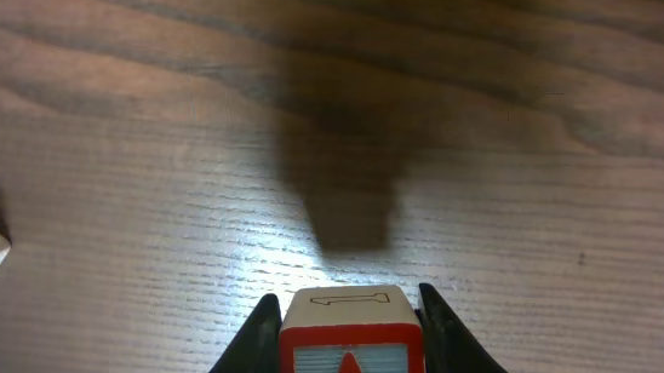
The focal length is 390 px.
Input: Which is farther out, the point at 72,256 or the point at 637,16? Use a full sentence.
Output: Ranking the point at 72,256 and the point at 637,16 by depth, the farther comes out as the point at 72,256.
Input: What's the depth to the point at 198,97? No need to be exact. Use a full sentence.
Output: The camera sees the point at 198,97 at a depth of 5 in.
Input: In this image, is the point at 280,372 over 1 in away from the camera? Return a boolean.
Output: true
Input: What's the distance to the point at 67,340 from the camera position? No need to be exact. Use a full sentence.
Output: In this image, the depth of the point at 67,340 is roughly 6 in.
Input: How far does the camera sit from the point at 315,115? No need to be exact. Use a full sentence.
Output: In this image, the depth of the point at 315,115 is roughly 5 in.
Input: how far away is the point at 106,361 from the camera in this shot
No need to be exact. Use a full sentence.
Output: Along the camera's viewing axis, the point at 106,361 is 6 in out.
